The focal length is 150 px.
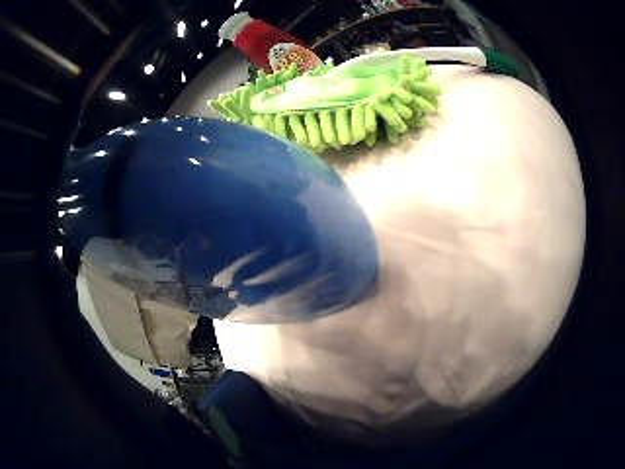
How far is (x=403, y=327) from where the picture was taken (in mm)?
45
